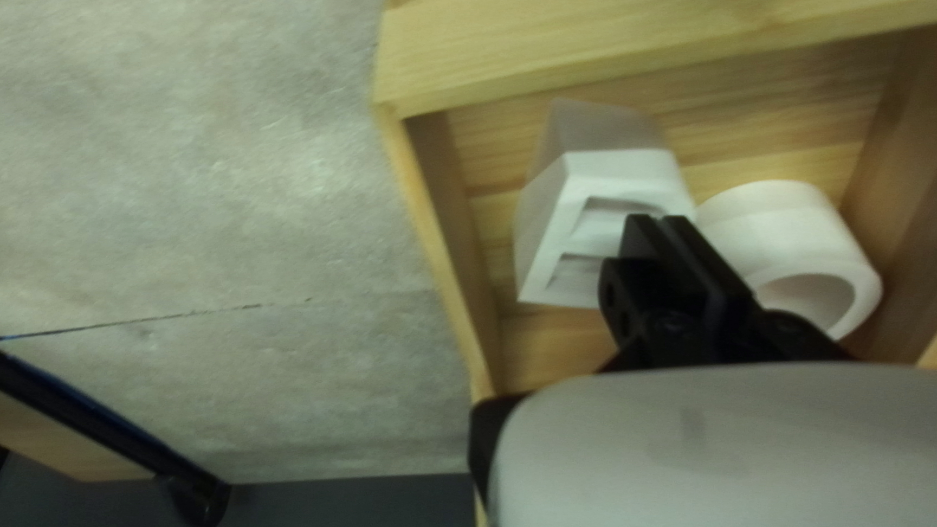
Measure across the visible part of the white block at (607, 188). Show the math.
Real size ~ 7.3 cm
Opposite edges: (592, 308), (618, 106)
Size in the image = sqrt((618 - 592)**2 + (308 - 106)**2) = 204 px
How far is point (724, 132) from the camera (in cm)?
20.4
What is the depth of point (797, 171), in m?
0.216
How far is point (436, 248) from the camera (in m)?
0.161
